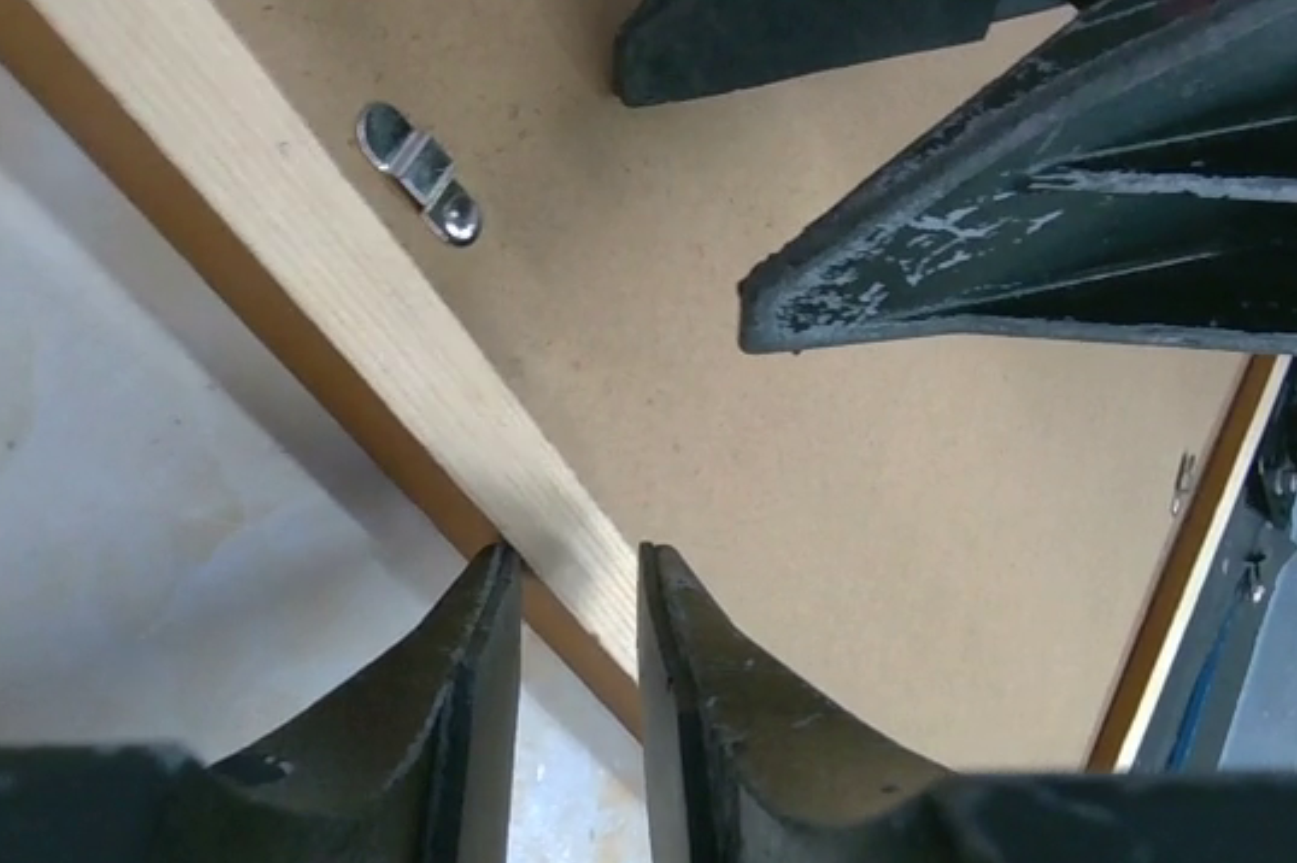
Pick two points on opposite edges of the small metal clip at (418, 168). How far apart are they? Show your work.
Physical span ≈ 2.4 cm
Edge pixels: (365, 110), (478, 232)
Span in pixels = sqrt((478 - 365)^2 + (232 - 110)^2) = 166 px
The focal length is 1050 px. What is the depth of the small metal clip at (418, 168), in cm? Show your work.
Depth = focal length * physical span / span in pixels = 1050 * 2.4 / 166 = 15.2 cm
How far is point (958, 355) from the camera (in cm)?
25.3
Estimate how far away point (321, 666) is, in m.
0.151
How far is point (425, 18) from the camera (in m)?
0.142
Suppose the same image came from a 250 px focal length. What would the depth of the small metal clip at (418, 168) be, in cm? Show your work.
Depth = focal length * physical span / span in pixels = 250 * 2.4 / 166 = 3.6 cm
